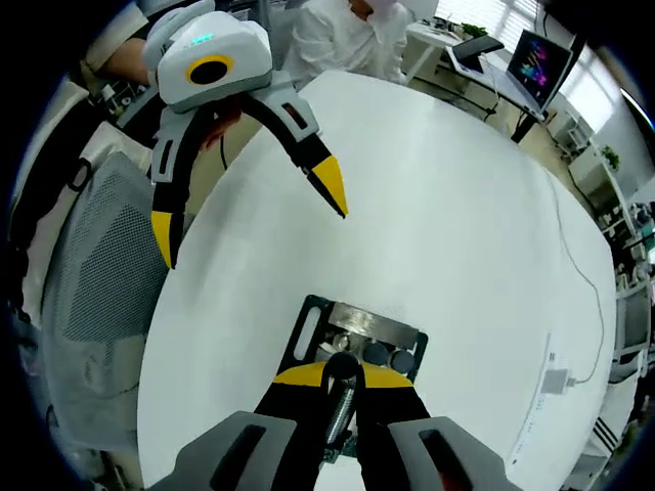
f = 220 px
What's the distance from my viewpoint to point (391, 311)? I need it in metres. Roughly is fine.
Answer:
It's 0.22 metres away.
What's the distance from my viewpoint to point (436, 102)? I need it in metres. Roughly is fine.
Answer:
It's 0.36 metres away.
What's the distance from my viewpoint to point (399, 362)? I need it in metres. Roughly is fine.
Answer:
It's 0.15 metres away.
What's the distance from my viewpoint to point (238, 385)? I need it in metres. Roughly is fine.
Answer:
It's 0.19 metres away.
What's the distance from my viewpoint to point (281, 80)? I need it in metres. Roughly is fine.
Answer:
It's 0.12 metres away.
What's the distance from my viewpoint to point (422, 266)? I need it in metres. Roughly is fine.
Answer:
It's 0.24 metres away.
